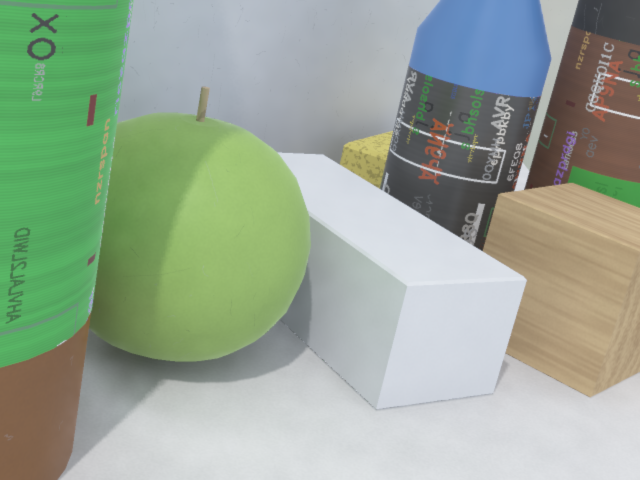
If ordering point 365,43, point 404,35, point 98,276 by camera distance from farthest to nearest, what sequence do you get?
point 404,35 → point 365,43 → point 98,276

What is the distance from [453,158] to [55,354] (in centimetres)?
20.6

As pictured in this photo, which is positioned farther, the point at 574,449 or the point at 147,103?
the point at 147,103

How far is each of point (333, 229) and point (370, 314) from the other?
0.111ft

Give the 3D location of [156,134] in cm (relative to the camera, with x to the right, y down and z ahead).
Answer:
(-4.6, -3.0, 26.9)

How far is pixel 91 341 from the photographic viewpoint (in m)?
0.30

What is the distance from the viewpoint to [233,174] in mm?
264

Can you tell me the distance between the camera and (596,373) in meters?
0.33

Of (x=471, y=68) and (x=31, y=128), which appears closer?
(x=31, y=128)

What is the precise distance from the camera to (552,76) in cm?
348.9

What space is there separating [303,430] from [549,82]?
11.147 ft

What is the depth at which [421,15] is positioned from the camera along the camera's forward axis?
0.52 m

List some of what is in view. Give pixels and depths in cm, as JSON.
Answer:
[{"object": "block", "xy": [396, 294], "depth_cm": 28.2}]

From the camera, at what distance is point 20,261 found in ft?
0.62

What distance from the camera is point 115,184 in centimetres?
25.9

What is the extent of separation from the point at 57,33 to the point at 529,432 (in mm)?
196

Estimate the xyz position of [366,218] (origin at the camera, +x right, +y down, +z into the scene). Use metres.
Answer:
(0.016, -0.007, 0.329)

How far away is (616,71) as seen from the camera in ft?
1.23
